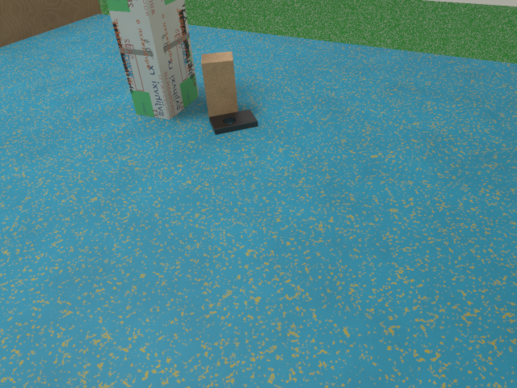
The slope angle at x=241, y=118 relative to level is 0 degrees.
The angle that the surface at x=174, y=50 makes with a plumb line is 0 degrees.
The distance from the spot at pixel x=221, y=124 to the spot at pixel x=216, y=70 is 7 centimeters.
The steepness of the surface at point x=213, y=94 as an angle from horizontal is 90 degrees.
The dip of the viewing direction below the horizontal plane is 38 degrees.
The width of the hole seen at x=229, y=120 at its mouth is 2 centimeters.
